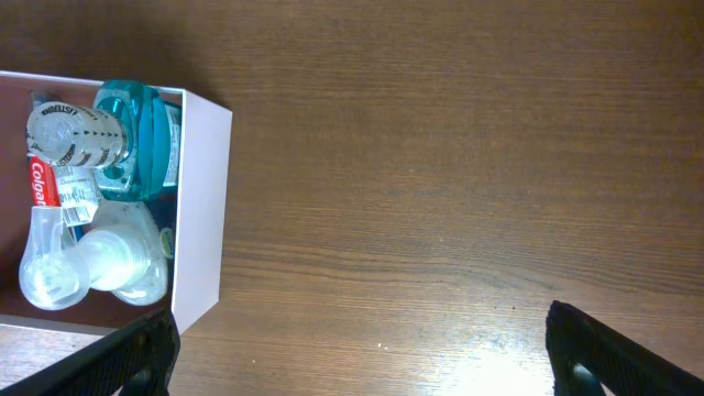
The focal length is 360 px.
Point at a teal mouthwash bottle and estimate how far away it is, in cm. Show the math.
Pixel: (116, 138)
Endpoints: (26, 135), (179, 143)
Size in the image = sqrt((179 - 26)^2 + (143 - 135)^2) = 153 px
True size: about 8.8 cm
Distance from the camera = focal length * true size / size in the image = 360 * 8.8 / 153 = 20.7 cm
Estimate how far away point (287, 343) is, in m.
0.360
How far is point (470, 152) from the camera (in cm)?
34.0
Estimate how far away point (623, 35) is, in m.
0.328
